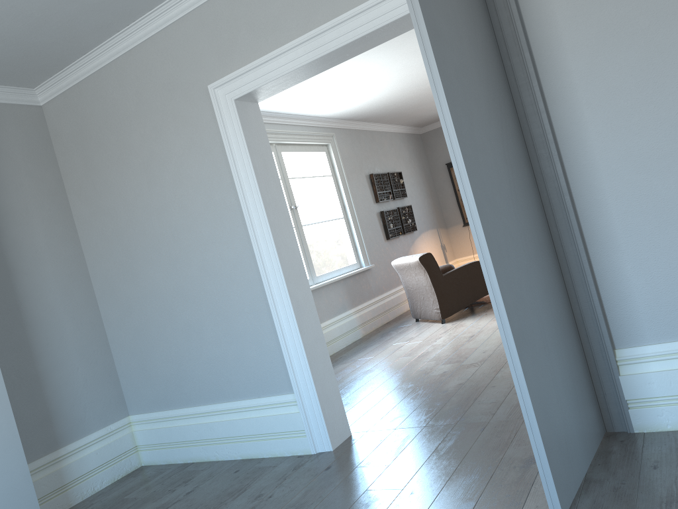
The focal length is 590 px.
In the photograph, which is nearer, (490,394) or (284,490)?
(284,490)

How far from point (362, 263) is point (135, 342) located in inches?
155

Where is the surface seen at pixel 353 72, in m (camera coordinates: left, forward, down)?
(-0.14, 5.83, -1.77)

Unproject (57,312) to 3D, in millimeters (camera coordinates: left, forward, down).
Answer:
(1881, 3929, 413)

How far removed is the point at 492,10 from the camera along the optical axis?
8.41 feet

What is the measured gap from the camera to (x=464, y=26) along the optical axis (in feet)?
7.55

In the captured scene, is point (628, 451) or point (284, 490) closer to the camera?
point (628, 451)

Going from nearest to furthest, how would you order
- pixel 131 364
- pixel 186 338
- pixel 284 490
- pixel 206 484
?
pixel 284 490 → pixel 206 484 → pixel 186 338 → pixel 131 364

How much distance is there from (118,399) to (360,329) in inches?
135

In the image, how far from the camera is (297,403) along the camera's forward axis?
3375 millimetres

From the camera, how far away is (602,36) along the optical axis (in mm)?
2382

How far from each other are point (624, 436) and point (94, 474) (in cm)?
319

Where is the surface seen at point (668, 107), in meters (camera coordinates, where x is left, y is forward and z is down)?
(-1.29, 2.30, -0.56)

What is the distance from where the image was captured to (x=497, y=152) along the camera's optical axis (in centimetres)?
228

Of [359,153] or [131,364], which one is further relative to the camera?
[359,153]

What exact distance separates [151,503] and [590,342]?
8.20 ft

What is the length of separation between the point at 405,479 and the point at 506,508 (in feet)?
1.97

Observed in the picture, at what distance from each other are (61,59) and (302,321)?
229 cm

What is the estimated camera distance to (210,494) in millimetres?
3185

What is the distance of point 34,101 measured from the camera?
4123mm

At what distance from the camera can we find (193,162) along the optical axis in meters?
3.56

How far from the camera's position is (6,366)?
11.7 feet

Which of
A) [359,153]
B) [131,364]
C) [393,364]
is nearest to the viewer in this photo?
[131,364]
